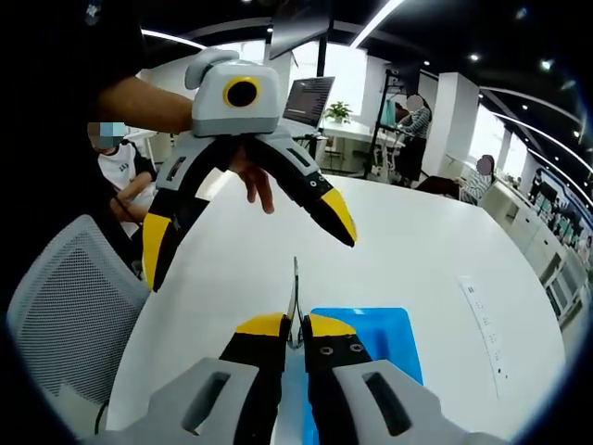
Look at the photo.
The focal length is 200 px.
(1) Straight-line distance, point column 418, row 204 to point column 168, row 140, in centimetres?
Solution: approx. 375.7 centimetres
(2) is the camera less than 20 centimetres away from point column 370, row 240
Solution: nope
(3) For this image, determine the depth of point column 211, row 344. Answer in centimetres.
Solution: approx. 19.3 centimetres
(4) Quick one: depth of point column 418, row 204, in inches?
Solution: approx. 22.4 inches
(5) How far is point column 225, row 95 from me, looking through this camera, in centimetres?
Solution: approx. 11.4 centimetres
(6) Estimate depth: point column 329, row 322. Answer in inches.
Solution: approx. 3.7 inches
